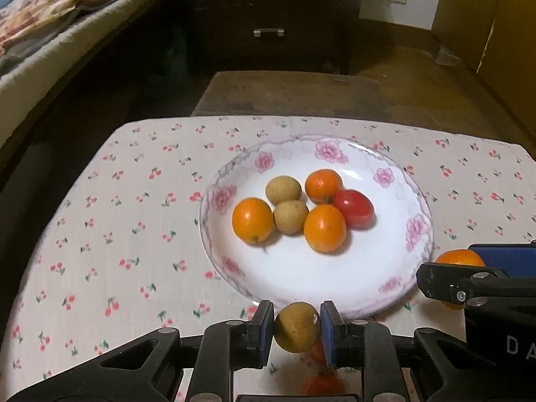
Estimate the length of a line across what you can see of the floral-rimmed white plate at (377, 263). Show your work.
Real size ≈ 18.7 cm
Opposite edges: (200, 209), (432, 240)
Size in pixels = √((432 - 200)² + (240 - 209)²) = 234 px
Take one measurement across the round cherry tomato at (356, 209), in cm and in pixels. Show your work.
Real size ≈ 3.8 cm
Opposite edges: (342, 189), (368, 226)
Size in pixels = √((368 - 342)² + (226 - 189)²) = 45 px
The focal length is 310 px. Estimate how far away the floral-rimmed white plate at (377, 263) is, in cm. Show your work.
Depth = focal length × real size / size in pixels = 310 × 18.7 / 234 = 24.8 cm
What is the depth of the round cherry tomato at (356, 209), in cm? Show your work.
Depth = focal length × real size / size in pixels = 310 × 3.8 / 45 = 26.2 cm
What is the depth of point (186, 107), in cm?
79.3
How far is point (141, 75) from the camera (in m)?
0.587
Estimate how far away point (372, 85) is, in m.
0.460
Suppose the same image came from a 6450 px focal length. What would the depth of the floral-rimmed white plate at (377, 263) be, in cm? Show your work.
Depth = focal length × real size / size in pixels = 6450 × 18.7 / 234 = 515.4 cm
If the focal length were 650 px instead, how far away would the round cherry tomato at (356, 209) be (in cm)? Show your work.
Depth = focal length × real size / size in pixels = 650 × 3.8 / 45 = 54.9 cm
